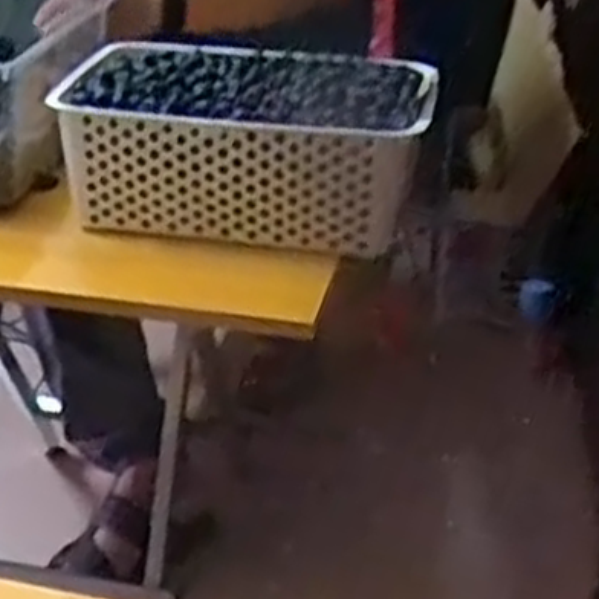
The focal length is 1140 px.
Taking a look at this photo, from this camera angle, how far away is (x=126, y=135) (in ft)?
2.939

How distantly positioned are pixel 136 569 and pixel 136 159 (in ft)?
1.841

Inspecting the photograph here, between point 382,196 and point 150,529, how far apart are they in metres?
0.571

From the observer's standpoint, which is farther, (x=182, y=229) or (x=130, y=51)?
(x=130, y=51)

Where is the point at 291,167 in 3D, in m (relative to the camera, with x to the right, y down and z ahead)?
(-0.007, -0.104, 0.896)

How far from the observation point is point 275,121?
0.896 meters

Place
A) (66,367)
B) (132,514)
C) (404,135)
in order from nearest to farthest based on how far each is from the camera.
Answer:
(404,135) → (132,514) → (66,367)

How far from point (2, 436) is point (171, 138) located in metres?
0.682

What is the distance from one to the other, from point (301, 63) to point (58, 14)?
1.071ft

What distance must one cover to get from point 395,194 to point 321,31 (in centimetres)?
68.3

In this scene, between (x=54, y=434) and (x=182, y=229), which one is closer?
(x=182, y=229)

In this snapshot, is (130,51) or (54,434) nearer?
(130,51)

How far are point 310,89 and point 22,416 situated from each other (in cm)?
67.7

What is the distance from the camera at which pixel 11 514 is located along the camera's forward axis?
1454 millimetres

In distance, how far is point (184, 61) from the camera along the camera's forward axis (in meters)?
1.015

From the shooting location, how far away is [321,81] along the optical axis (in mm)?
967

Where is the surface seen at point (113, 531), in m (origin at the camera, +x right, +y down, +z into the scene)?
(-0.208, 0.259, 1.274)

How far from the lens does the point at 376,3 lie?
155.4 centimetres

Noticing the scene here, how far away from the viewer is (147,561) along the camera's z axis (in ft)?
4.205

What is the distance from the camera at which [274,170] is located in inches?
35.41

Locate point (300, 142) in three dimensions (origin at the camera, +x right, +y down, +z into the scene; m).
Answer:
(0.000, -0.121, 0.883)

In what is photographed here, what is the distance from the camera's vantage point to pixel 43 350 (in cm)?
140.9

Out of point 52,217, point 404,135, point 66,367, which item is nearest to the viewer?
point 404,135
